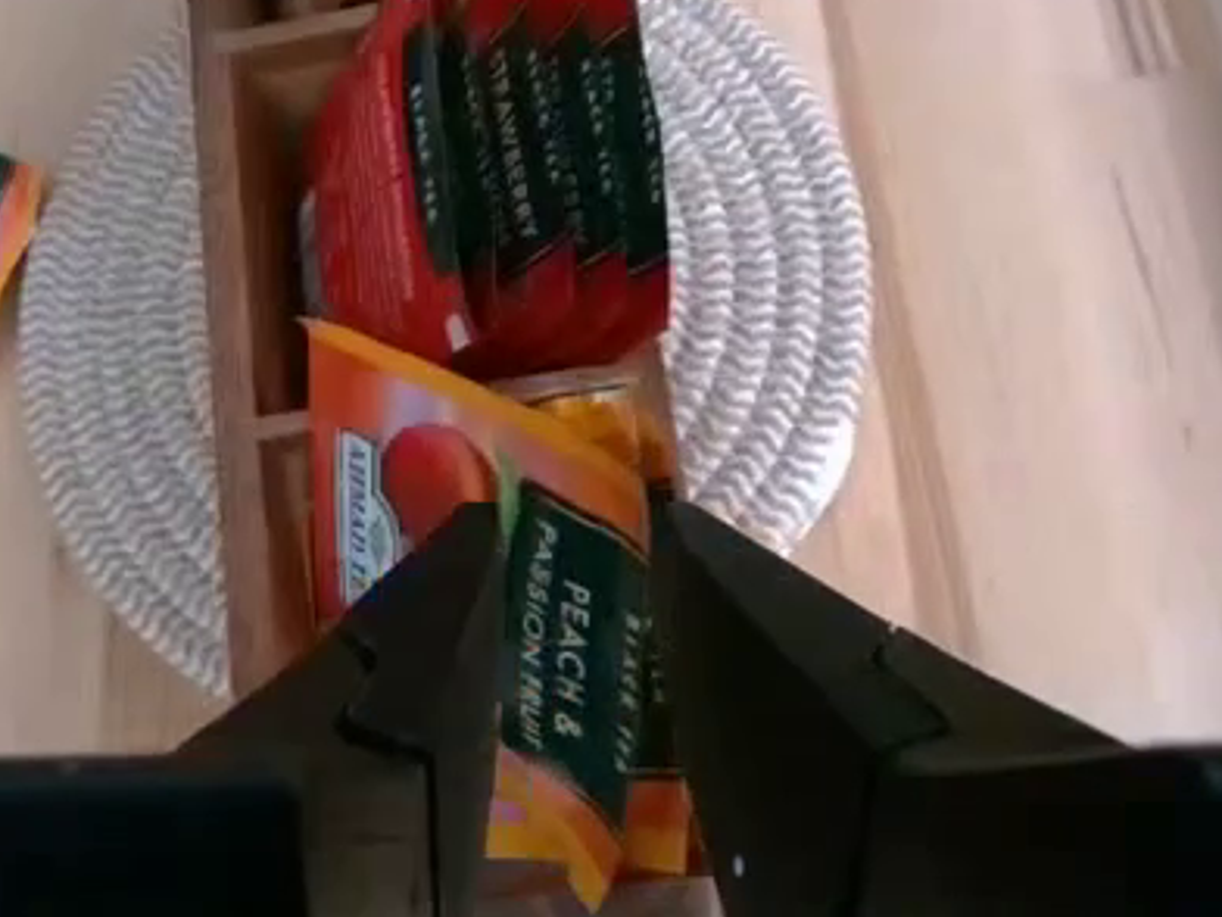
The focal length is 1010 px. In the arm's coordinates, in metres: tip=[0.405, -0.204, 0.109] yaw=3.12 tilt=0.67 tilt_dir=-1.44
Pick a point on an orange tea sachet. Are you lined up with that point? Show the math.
Orange tea sachet: at (450, 472)
Going straight down, the gripper lands at: (600, 572)
Error right in the picture ≈ -0.021 m
Error up in the picture ≈ 0.015 m
Picture right, in the arm's axes = (cos(yaw), sin(yaw)) = (cos(3.12), sin(3.12)) = (-1.000, 0.022)
Picture up, in the arm's axes = (-sin(yaw), cos(yaw)) = (-0.022, -1.000)
Move = error right * picture right + error up * picture up = -0.021 * (-1.000, 0.022) + 0.015 * (-0.022, -1.000) = (0.021, -0.015) m
Goal = tip + move = (0.405, -0.204) + (0.021, -0.015) = (0.426, -0.219) m
Distance to move = sqrt(0.021^2 + (-0.015)^2) = 0.026 m
Lined up (within 0.02 m)? 0.026 >= 0.02, so no
